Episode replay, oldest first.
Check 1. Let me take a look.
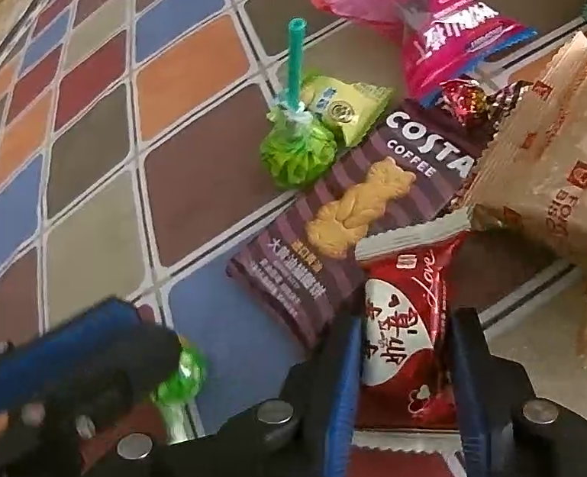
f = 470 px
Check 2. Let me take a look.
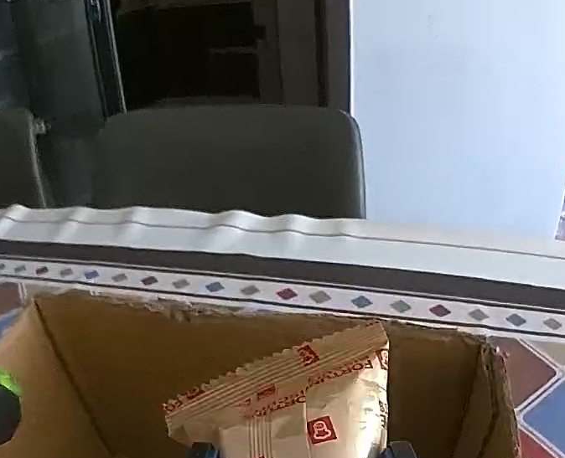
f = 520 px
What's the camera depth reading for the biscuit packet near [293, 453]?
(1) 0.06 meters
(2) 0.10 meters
(2)
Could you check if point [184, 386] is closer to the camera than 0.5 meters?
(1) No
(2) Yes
(2)
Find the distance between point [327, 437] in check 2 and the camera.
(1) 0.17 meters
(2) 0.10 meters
(2)
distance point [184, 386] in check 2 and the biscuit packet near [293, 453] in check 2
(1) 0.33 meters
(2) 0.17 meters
(2)
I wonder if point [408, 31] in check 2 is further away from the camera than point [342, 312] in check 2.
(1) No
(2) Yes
(2)
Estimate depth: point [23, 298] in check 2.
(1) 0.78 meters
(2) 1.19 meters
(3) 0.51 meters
(3)
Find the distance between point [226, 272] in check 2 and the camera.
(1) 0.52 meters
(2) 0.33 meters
(1)
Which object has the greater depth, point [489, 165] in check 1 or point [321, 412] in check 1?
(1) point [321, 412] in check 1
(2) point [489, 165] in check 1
(2)
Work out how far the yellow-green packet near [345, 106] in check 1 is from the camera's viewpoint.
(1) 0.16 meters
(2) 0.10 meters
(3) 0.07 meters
(1)
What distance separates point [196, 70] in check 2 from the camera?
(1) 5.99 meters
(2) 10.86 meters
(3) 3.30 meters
(3)
